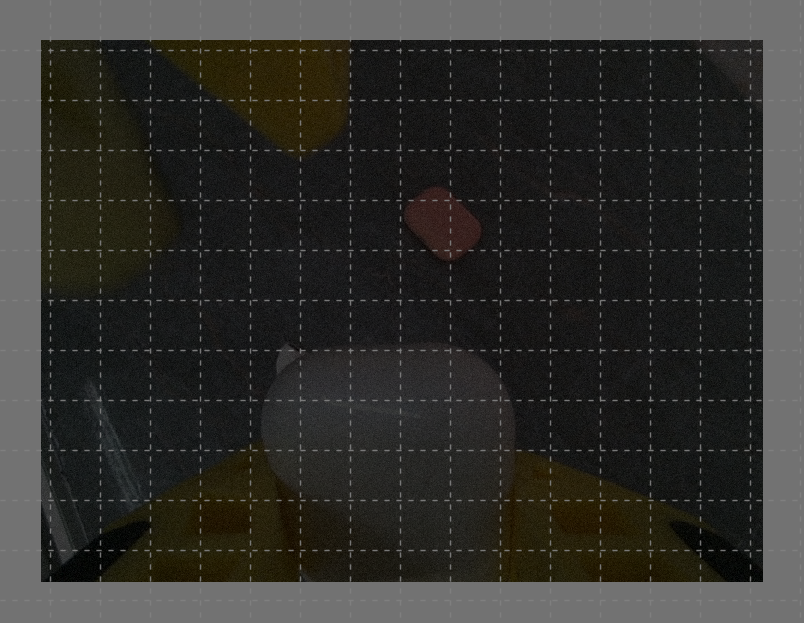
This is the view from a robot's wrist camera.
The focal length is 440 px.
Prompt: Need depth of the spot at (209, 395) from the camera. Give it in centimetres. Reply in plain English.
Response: Roughly 29.2 centimetres.

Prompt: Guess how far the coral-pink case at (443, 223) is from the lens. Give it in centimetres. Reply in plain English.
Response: It's about 34.3 centimetres away.

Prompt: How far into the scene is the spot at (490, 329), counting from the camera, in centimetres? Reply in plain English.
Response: 33.8 centimetres, roughly.

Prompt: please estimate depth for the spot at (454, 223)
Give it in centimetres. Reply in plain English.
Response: It's roughly 34.3 centimetres from the lens.

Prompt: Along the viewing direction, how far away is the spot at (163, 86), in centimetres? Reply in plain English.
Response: Somewhere near 37.2 centimetres.

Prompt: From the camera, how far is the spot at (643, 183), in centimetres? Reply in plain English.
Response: Looks like 41.3 centimetres.

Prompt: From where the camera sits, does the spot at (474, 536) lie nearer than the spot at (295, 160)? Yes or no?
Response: yes

